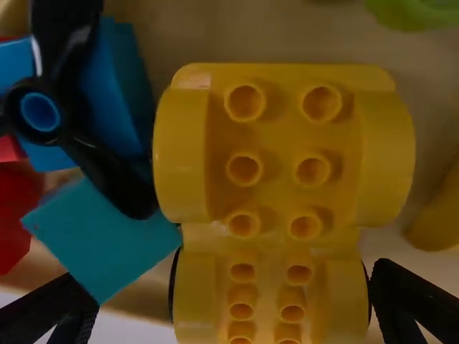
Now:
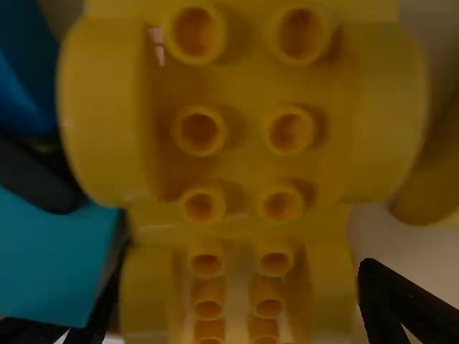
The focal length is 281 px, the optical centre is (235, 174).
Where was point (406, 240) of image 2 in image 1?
[419, 265]
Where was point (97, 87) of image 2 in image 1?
[186, 121]
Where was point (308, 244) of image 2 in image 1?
[329, 256]
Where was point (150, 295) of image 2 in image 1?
[195, 285]
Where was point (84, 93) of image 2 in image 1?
[176, 124]
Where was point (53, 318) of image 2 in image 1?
on the gripper
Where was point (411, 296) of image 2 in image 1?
on the gripper
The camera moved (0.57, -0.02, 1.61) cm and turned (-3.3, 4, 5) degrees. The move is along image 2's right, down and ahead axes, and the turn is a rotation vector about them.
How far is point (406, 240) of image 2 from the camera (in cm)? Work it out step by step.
Same point in image 1: (419, 265)
Lens distortion: small
Without the rotation = (419, 265) rotated by (3.3, -4, -5) degrees = (396, 230)
Shift in x = 396 - 406 = -10 px
Pixels from centre = 396 - 235 = 161 px
Depth = (focal length * move right - pixels from centre * move ahead) / shift = (281 * 0.57 - 161 * 1.61) / (-10) = (160.17 - 259.21) / (-10) = -99.04 / (-10) = 9.9 cm
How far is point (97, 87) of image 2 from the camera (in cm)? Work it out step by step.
Same point in image 1: (186, 121)
Lens distortion: small
Without the rotation = (186, 121) rotated by (3.3, -4, -5) degrees = (159, 109)
Shift in x = 159 - 97 = 62 px
Pixels from centre = 159 - 235 = -76 px
Depth = (focal length * move right - pixels from centre * move ahead) / shift = (281 * 0.57 - (-76) * 1.61) / 62 = (160.17 - (-122.36)) / 62 = 282.53 / 62 = 4.6 cm
